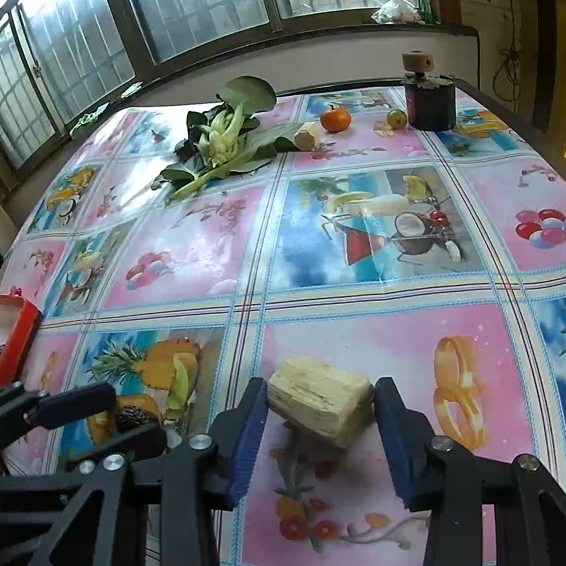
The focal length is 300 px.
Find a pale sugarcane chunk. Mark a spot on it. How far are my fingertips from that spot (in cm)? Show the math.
Where the fingertips would meet: at (321, 394), depth ≈ 12.9 cm
Pale sugarcane chunk: at (327, 400), depth ≈ 10.5 cm
Ahead = object depth - fingertip depth = 10.5 - 12.9 = -2.4 cm
Right of the fingertips ≈ 0.2 cm
Down from the fingertips ≈ -0.4 cm
Total distance = √(ahead² + right² + down²) = √((-2.4)² + 0.2² + (-0.4)²) = 2.4 cm
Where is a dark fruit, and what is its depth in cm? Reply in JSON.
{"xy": [128, 418], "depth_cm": 12.7}
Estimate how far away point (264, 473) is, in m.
0.117
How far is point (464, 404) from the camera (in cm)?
11.6
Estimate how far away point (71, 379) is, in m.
0.167
